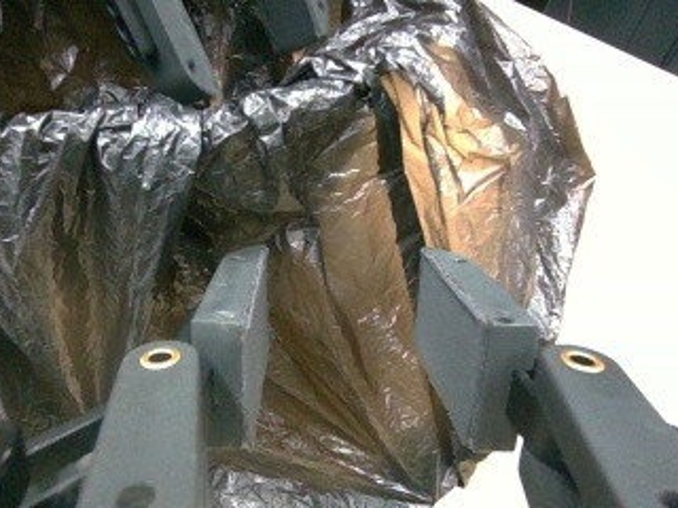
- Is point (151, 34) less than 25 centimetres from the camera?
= Yes.
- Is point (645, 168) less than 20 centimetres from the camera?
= No.
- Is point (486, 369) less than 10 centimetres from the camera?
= Yes.
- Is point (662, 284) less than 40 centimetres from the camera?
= Yes.
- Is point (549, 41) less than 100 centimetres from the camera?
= Yes.
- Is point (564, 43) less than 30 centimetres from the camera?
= No.
